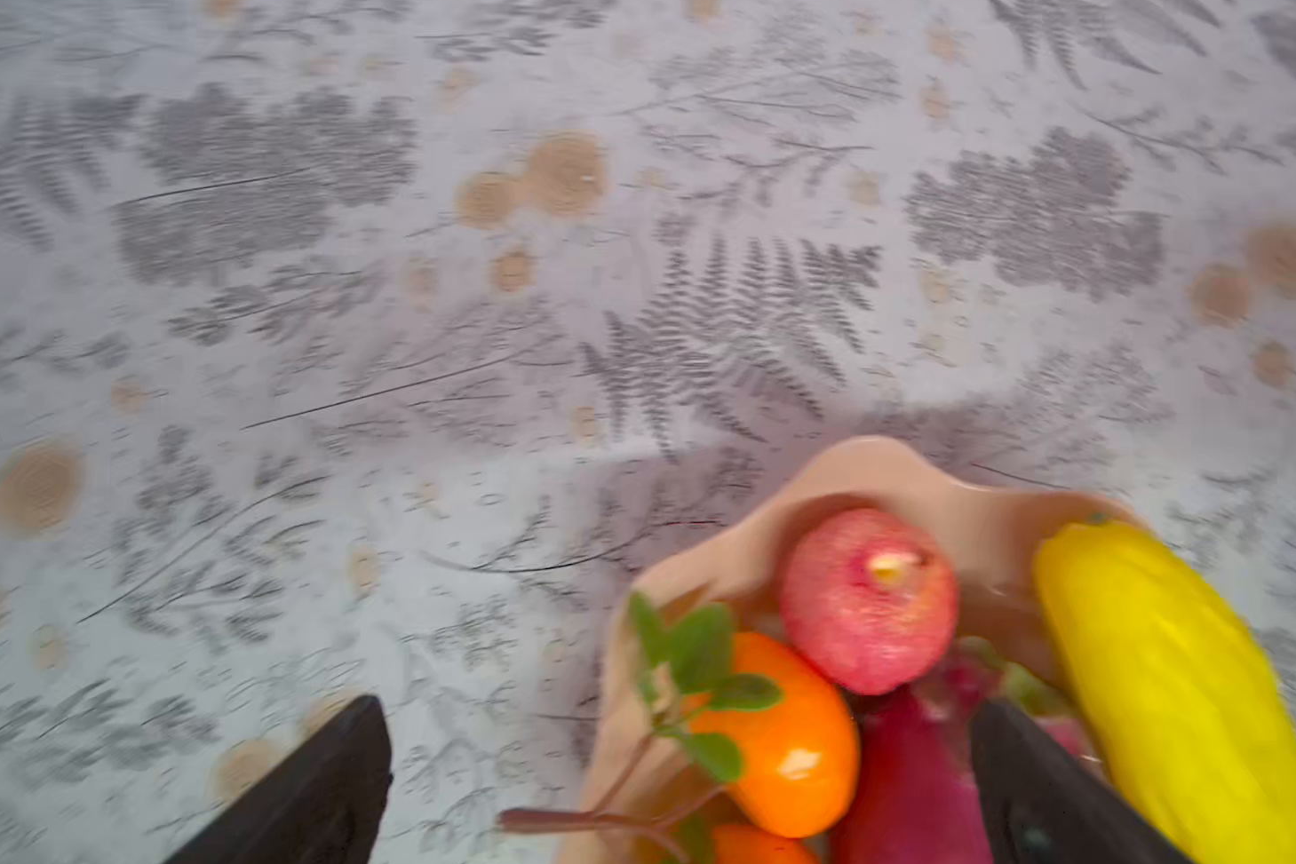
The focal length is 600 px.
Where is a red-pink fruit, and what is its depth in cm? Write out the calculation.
Location: (870, 579)
Edges: (809, 659), (930, 538)
Size in the image = √((930 − 809)² + (659 − 538)²) = 171 px
True size ≈ 5.6 cm
Depth = focal length × true size ÷ size in the image = 600 × 5.6 ÷ 171 = 19.6 cm
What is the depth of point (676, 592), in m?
0.22
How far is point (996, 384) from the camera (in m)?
0.29
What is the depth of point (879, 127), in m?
0.31
